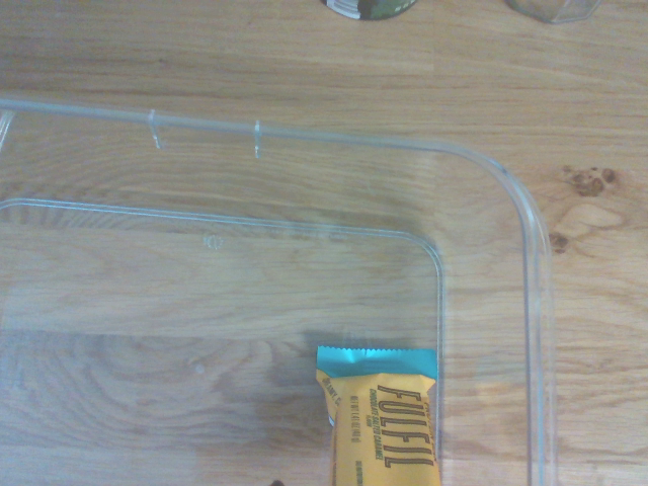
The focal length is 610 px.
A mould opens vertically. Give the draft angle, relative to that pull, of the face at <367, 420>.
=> 37°
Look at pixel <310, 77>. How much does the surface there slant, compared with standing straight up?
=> 90°
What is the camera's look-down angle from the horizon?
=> 75°
